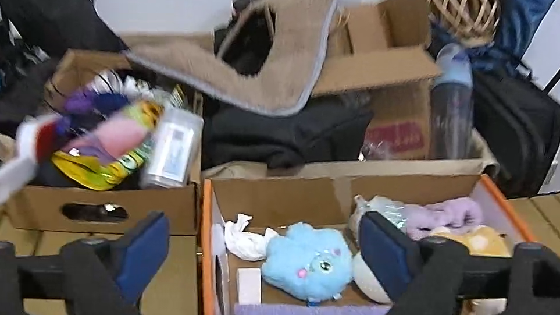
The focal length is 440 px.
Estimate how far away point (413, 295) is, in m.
0.07
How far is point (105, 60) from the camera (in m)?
0.65
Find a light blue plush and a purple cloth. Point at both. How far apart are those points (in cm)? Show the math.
Light blue plush: pixel (307, 264), depth ≈ 37.9 cm
Purple cloth: pixel (463, 213), depth ≈ 42.6 cm
Difference across the image ≈ 17.7 cm
Depth difference = 42.6 - 37.9 = 4.7 cm
Total distance = √(difference across the image² + depth difference²) = √(17.7² + 4.7²) = 18.3 cm
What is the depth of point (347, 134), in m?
0.53
